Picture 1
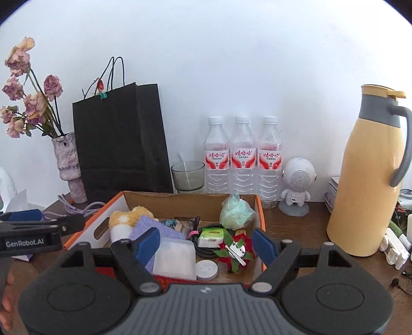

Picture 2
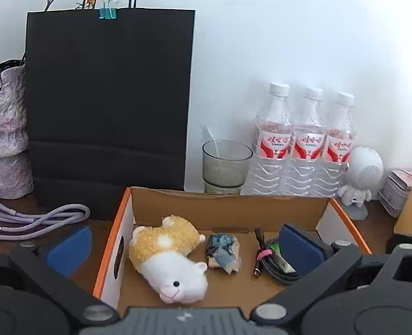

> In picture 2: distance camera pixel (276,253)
39.8 centimeters.
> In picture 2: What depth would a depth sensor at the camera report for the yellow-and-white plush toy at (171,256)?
34.0 centimeters.
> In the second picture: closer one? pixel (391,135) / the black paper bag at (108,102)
The black paper bag at (108,102).
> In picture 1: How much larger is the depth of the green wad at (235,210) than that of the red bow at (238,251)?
5.9 centimeters.
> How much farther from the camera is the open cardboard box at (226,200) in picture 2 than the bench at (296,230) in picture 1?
6.3 centimeters.
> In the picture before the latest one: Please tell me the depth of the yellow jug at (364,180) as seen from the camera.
23.9 centimeters.
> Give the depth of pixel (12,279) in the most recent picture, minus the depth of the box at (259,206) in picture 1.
-27.2 centimeters.
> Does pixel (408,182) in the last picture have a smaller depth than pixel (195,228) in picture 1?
No.
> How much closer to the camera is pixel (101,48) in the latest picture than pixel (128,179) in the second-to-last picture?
9.3 centimeters.
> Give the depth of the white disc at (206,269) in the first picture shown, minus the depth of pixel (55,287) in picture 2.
22.9 centimeters.
